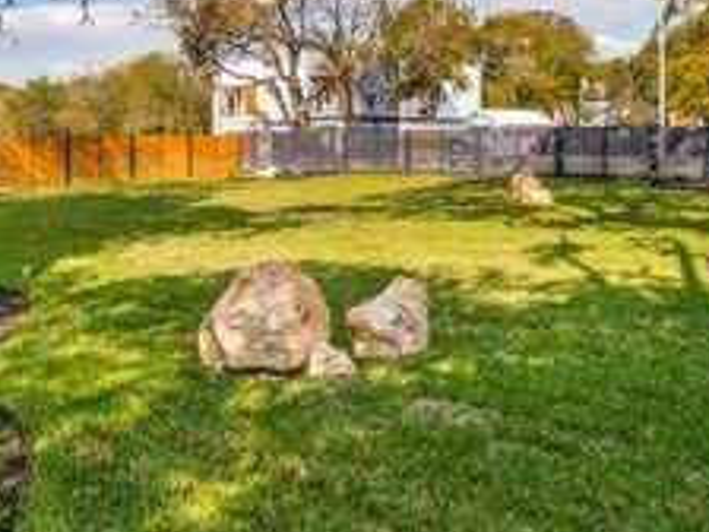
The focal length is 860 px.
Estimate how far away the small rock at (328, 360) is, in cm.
439.5
